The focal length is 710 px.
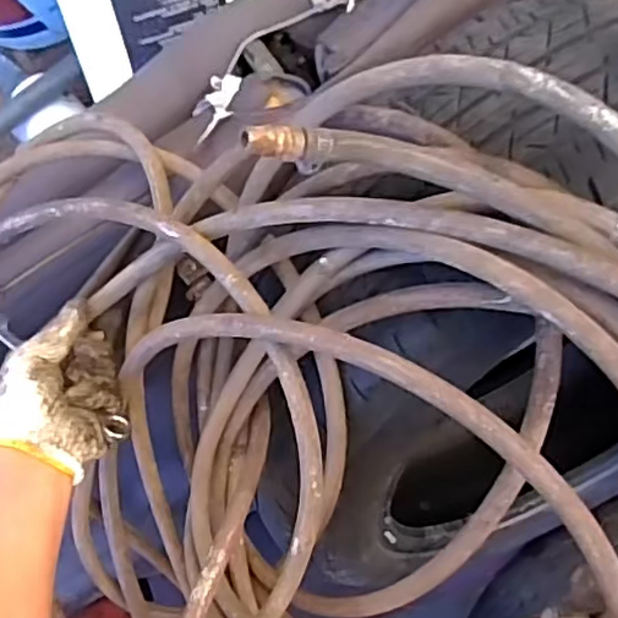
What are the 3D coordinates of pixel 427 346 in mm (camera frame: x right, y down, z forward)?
(74, 29, 464)

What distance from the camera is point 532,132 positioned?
477 millimetres

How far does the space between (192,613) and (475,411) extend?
0.647 ft

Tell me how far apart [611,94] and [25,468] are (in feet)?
1.372

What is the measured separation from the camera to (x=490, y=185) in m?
0.385

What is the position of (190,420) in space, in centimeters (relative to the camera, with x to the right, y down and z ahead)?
(-9.5, 9.1, 54.5)

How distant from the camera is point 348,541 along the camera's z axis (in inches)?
25.29

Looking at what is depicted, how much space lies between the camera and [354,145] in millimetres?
354

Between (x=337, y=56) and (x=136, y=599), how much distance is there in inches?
17.33

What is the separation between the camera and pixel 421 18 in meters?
0.587

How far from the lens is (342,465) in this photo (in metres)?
0.490

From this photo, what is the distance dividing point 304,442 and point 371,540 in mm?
298

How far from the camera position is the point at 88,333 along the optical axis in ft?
1.689

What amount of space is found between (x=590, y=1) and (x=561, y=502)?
0.342 m

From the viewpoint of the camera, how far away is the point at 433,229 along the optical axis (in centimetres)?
40.3

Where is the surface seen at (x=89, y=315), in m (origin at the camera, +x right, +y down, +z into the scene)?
(-0.162, 0.009, 0.516)

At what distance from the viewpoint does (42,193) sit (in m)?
0.601
